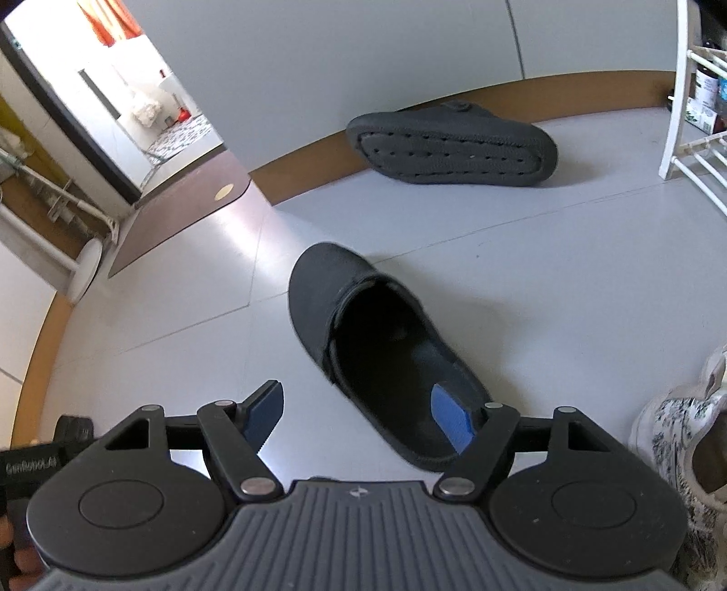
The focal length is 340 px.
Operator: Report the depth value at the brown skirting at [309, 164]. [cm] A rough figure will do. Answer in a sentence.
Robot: Its depth is about 53 cm.
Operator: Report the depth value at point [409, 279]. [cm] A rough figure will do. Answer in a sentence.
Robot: Its depth is about 39 cm.
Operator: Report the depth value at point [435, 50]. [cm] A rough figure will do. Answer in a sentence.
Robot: Its depth is about 37 cm.
